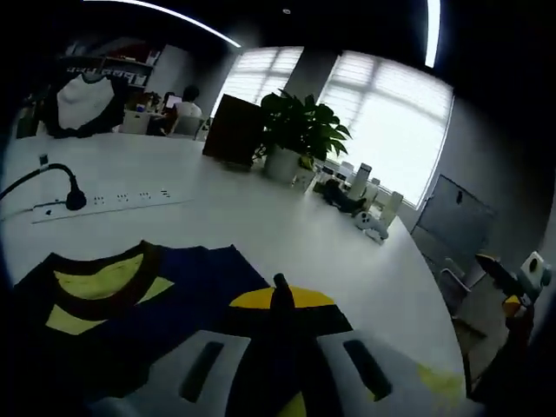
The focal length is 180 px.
Query: Does the white table @ 261,217 or the brown board @ 234,130 sit farther from the camera?
A: the white table
B: the brown board
Result: B
Query: Is it the case that the potted plant @ 300,130 is closer to the camera than the surface at 248,201?
A: No
B: Yes
Result: A
Query: please estimate depth for the white controller @ 372,221
A: 54.2 cm
B: 28.5 cm
Result: A
Query: Which is nearest the camera out of the surface at 275,76 and the surface at 221,205?
A: the surface at 221,205
B: the surface at 275,76
Result: A
